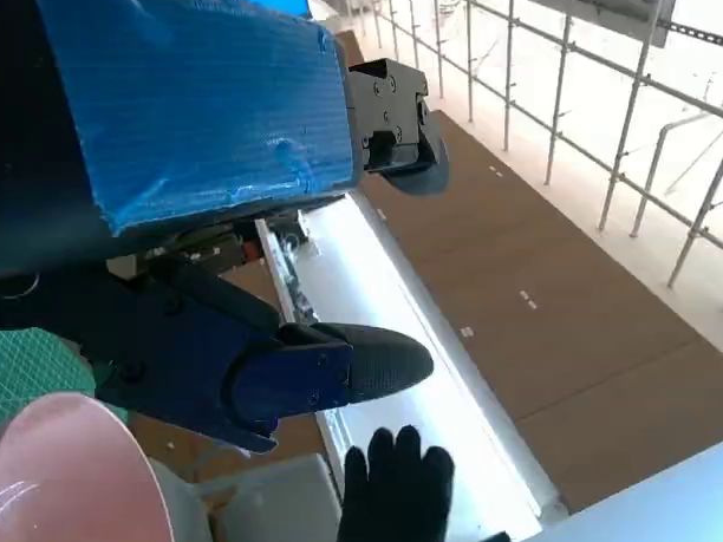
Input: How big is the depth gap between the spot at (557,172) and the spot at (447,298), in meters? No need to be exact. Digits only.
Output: 0.8
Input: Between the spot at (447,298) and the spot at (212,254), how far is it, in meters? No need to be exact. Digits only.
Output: 1.4
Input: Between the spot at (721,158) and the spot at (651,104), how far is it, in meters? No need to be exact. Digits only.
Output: 0.5
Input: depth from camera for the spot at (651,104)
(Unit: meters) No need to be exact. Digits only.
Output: 2.6
